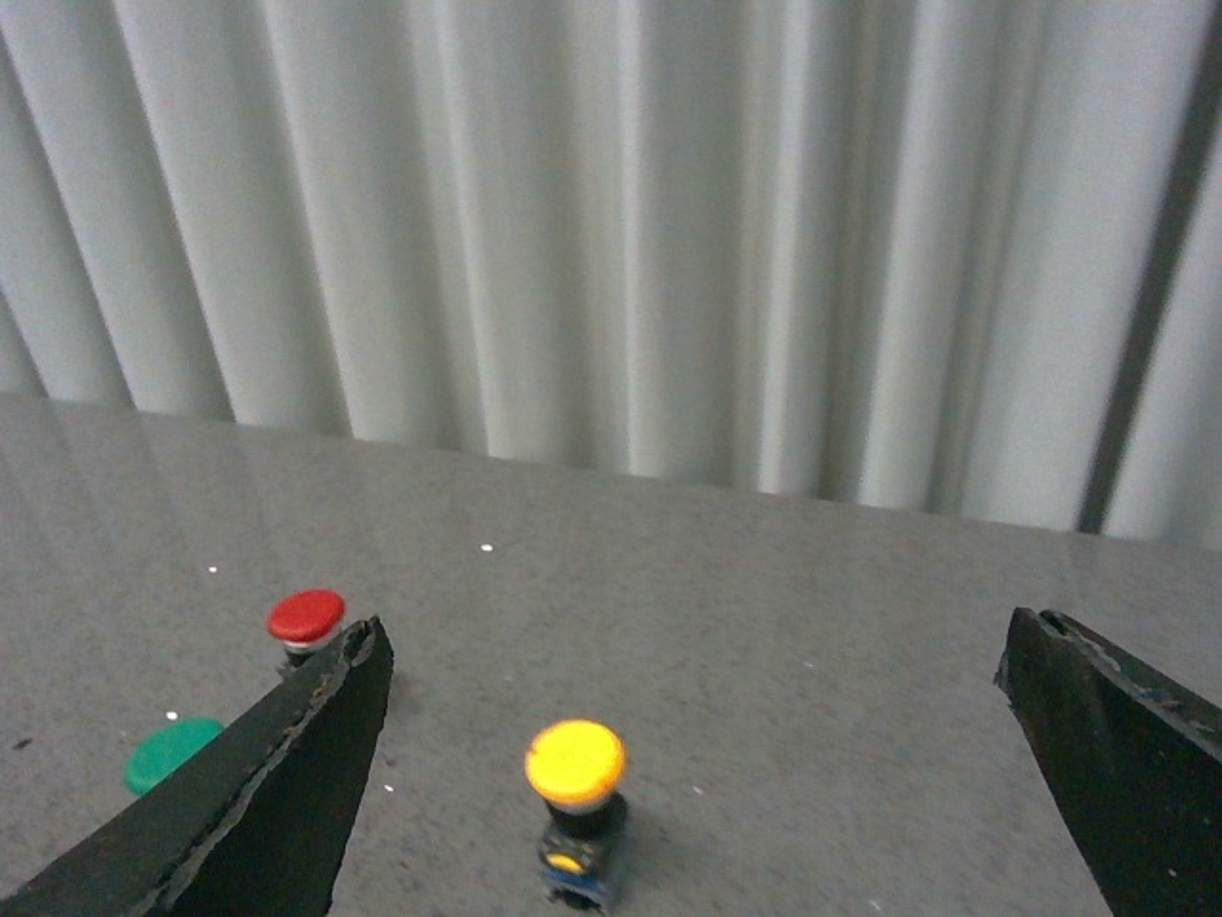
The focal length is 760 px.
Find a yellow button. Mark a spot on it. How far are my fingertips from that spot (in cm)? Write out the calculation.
Where the fingertips would meet: at (671, 638), depth ~ 10.0 cm
Yellow button: at (575, 759), depth ~ 29.8 cm
Forward = object depth - fingertip depth = 29.8 - 10.0 = 19.8 cm
Right of the fingertips ~ -2.2 cm
Down from the fingertips ~ 9.2 cm
Straight-line distance = sqrt(forward**2 + right**2 + down**2) = sqrt(19.8**2 + (-2.2)**2 + 9.2**2) = 21.9 cm
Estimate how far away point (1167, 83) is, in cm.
44.7
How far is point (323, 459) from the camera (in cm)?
71.8
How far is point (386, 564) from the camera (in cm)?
55.8
